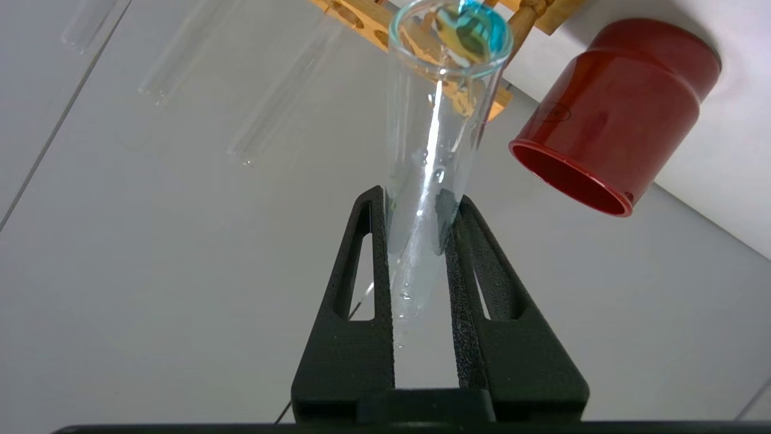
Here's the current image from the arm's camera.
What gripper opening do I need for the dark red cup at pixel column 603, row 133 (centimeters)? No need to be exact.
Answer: 7 centimeters or so.
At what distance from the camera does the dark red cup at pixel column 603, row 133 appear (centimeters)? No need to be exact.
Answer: I'd estimate 20 centimeters.
